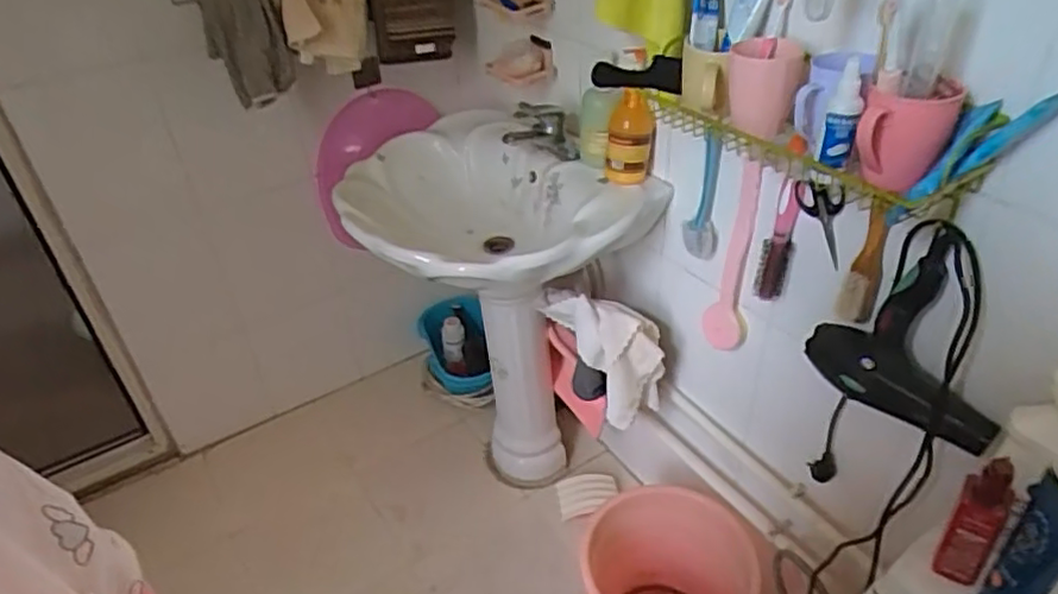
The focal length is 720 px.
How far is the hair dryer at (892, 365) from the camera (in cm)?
86.8
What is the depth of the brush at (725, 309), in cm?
109.1
